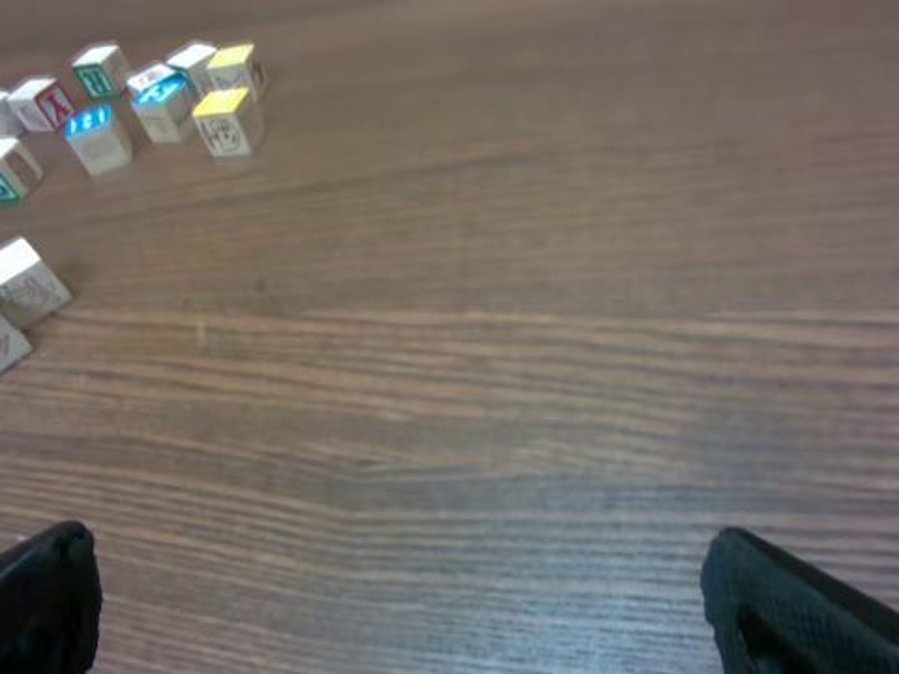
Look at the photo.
- EE-frame vertical error the blue-edged cube at (96, 137): up by 1in
- depth reading for the blue-edged cube at (96, 137): 16in
